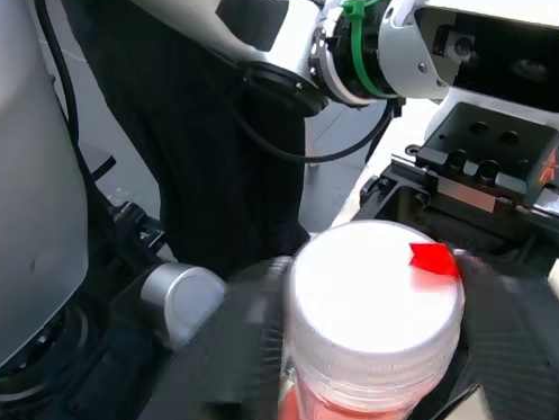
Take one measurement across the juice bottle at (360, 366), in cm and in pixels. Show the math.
True size ≈ 3.2 cm
Edges: (294, 362), (444, 372)
Size in the image = √((444 − 294)² + (372 − 362)²) = 150 px
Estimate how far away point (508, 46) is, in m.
0.112
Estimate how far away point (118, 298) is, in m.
0.467
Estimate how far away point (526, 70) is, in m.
0.117
